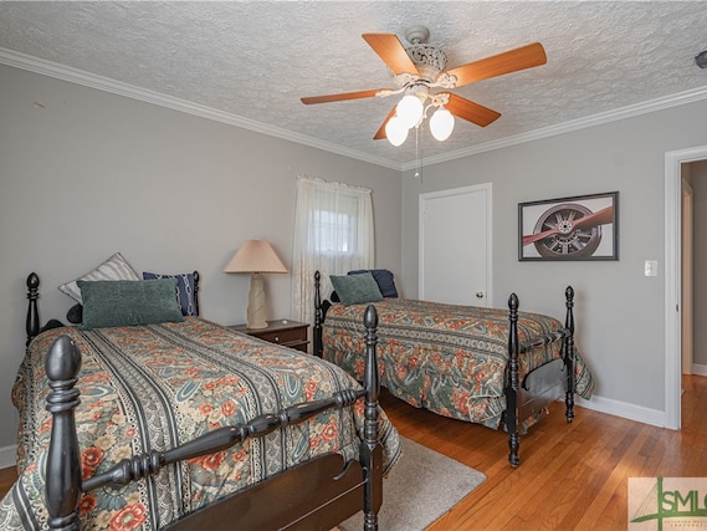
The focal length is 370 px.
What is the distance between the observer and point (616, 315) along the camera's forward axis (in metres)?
3.15

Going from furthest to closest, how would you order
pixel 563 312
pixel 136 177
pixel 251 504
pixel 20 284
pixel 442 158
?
pixel 442 158 → pixel 563 312 → pixel 136 177 → pixel 20 284 → pixel 251 504

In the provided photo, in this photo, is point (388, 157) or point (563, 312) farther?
point (388, 157)

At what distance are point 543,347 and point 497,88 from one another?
1925 millimetres

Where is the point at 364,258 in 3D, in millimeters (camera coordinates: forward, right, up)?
(4366, 133, 87)

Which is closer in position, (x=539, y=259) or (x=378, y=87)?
(x=378, y=87)

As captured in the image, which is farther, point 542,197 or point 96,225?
point 542,197

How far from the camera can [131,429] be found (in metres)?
1.03

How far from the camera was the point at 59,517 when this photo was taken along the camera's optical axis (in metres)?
0.84

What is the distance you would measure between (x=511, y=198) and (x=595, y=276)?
1090mm

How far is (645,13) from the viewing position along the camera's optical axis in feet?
6.23

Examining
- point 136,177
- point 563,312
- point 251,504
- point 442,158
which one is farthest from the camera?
point 442,158

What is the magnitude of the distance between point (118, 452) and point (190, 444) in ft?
0.57

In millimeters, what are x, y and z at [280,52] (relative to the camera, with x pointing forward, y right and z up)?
(2299, -448, 1304)

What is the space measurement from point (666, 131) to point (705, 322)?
256 cm

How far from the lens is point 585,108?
310 cm

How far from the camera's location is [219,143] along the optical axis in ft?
10.7

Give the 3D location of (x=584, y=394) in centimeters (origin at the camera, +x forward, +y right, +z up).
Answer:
(293, 183, -102)

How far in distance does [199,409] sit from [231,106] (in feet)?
8.82

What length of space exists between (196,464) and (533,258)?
342 cm

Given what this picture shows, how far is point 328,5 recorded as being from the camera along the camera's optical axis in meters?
1.87

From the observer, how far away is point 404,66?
73.2 inches

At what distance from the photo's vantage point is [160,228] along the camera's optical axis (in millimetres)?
2935
